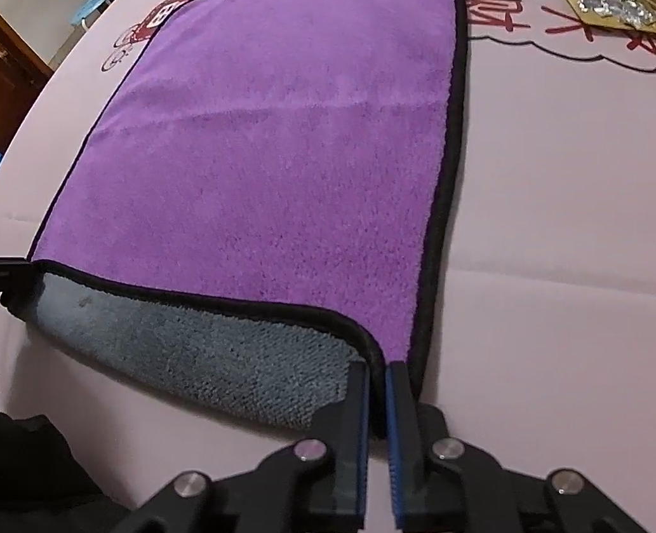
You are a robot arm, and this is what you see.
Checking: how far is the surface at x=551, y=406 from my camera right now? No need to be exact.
5 in

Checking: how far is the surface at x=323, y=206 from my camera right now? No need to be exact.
7 in

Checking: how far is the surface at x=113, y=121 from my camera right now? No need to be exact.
11 in

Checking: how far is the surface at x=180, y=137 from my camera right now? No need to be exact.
9 in

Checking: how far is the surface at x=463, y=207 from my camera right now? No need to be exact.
6 in

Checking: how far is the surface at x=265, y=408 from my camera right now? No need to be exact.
6 in

